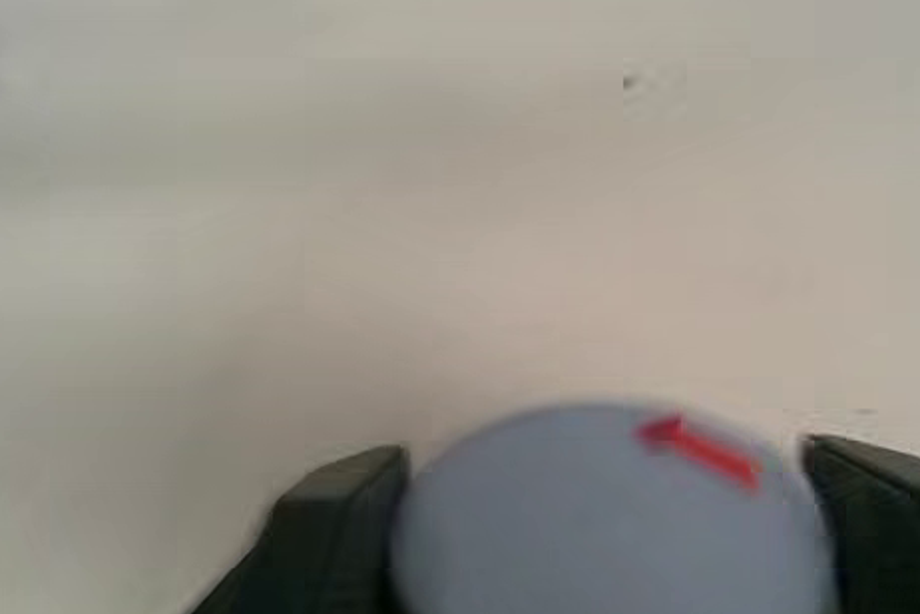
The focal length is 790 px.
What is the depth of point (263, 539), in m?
0.072
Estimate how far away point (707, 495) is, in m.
0.086
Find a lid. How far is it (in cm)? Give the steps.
Position in the image: (610, 573)
Edges: (398, 602), (836, 575)
Apparent size = √((836 − 398)² + (602 − 575)²) = 439 px
Real size ≈ 4.6 cm
Distance from the camera = focal length × real size / apparent size = 790 × 4.6 / 439 = 8.3 cm
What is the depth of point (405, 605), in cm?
8.2
